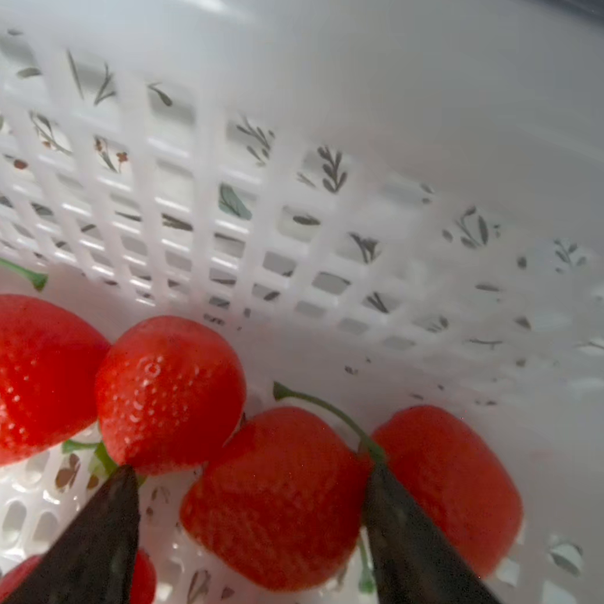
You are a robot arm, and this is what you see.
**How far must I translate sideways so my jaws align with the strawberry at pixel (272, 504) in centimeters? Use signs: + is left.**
-0.3

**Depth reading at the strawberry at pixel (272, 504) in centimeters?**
9.1

